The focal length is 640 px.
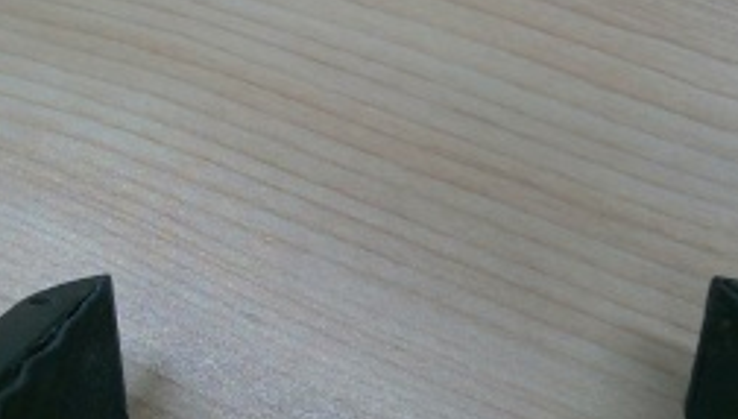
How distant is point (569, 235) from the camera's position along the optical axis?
0.112 m

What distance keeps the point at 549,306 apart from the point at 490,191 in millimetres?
24

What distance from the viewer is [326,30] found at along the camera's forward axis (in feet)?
0.455

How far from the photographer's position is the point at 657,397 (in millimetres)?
97

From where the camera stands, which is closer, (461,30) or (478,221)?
(478,221)

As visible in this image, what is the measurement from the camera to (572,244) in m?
0.111

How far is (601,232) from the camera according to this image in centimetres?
11.3

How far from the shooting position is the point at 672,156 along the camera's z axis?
4.80 inches

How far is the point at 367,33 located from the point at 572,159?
1.98 inches

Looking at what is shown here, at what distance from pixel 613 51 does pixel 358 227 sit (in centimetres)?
6.8

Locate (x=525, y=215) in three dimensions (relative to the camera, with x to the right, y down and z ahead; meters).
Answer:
(0.028, 0.001, 0.114)

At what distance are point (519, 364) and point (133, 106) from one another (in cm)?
8.8

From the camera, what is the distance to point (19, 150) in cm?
12.0

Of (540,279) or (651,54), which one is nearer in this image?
(540,279)

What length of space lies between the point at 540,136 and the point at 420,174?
25mm

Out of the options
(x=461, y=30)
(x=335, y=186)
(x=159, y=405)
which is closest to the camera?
(x=159, y=405)

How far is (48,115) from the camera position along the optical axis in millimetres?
125

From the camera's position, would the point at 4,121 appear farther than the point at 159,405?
Yes

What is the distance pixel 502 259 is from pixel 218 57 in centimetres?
7.2

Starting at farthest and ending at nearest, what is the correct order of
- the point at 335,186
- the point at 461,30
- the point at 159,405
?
the point at 461,30
the point at 335,186
the point at 159,405

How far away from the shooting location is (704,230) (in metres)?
0.113

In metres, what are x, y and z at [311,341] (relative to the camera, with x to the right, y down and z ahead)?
(-0.009, 0.021, 0.101)

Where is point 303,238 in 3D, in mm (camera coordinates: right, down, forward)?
(-12, 5, 111)
